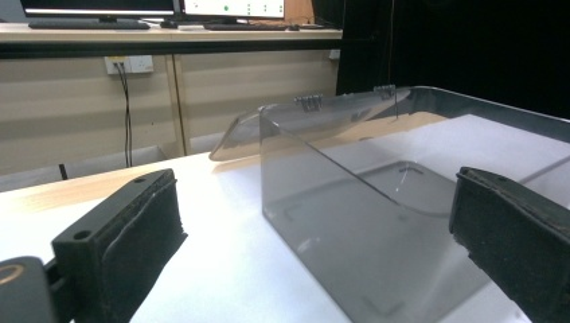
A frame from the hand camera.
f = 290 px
Input: If you measured from the camera, how much farther would point (108,65) be than point (538,174)? Tell me briefly.
Output: Roughly 95.1 centimeters.
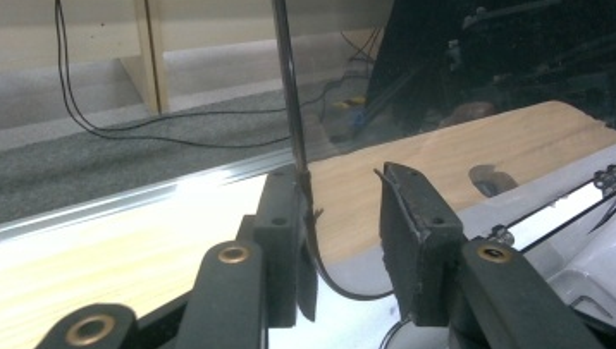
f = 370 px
Input: If you measured from the camera, how much farther would point (47,38) be than point (141,251)? Tell me briefly.
Output: Roughly 76.3 centimeters.
